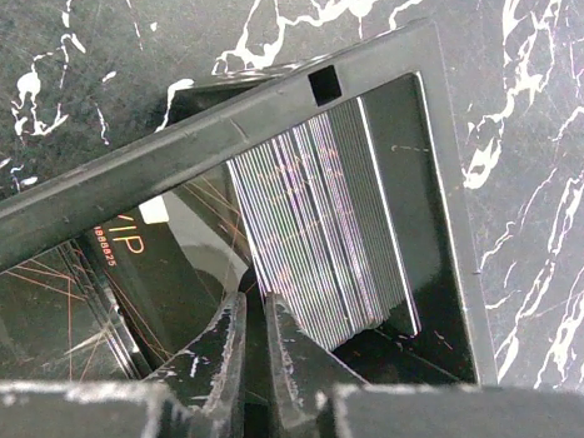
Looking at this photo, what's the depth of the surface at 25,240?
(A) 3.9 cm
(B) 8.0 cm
B
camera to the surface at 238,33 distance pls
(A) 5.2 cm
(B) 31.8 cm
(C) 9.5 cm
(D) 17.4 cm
D
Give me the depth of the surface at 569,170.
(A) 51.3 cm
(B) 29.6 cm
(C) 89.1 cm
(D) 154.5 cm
B
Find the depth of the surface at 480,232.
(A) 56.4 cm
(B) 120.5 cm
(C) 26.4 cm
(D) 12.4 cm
C
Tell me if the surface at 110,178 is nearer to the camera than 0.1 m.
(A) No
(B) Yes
B
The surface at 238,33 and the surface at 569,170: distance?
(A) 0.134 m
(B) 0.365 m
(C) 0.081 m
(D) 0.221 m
D
